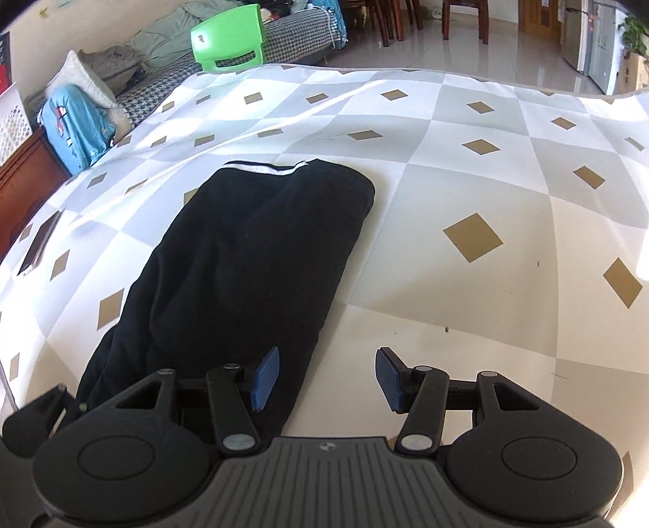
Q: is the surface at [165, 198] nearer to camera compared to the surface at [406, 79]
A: yes
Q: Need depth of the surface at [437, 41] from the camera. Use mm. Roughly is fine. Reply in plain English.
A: It's roughly 1766mm from the lens.
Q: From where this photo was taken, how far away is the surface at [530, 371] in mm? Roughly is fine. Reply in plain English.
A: Approximately 171mm.
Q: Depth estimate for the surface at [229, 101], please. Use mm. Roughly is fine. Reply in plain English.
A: Roughly 639mm from the viewpoint.
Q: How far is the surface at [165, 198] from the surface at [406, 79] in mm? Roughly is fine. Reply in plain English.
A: Best guess: 552mm.
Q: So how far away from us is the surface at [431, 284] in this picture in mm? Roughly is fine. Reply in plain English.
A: 230mm.
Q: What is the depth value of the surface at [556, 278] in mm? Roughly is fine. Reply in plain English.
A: Maybe 206mm.
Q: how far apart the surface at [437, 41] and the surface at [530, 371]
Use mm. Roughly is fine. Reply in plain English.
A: Close to 2700mm.
